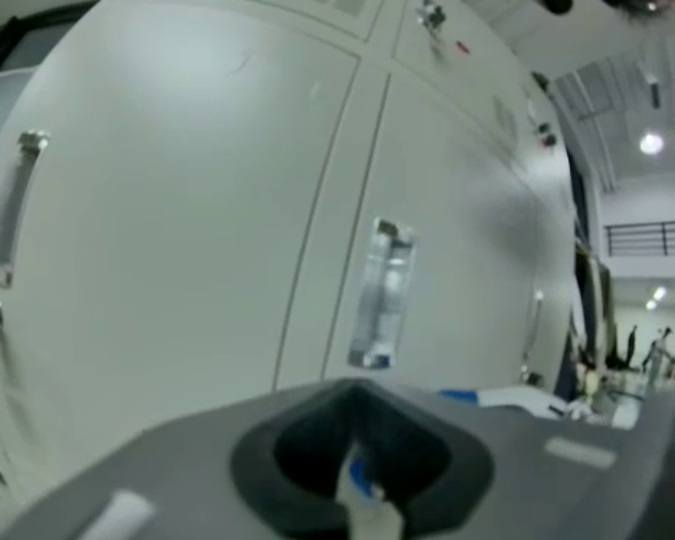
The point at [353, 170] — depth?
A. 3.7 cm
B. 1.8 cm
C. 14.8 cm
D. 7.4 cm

C.

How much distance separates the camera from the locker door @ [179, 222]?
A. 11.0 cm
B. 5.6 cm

A.

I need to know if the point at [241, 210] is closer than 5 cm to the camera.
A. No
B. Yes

A.

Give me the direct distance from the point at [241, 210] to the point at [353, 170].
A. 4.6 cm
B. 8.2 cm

B.

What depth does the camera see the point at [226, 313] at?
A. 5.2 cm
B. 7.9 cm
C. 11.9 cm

C.

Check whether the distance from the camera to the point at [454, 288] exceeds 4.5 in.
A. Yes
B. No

A.

